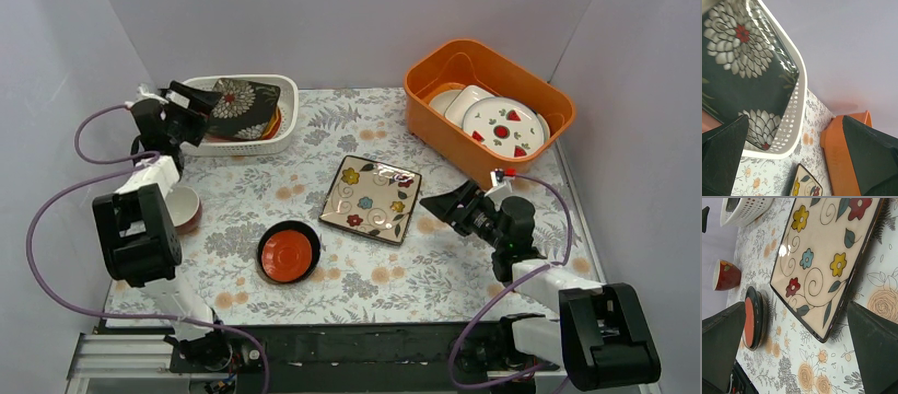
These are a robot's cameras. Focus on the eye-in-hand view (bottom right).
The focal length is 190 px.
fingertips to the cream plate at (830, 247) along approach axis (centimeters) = 13
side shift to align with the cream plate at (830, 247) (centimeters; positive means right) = +5
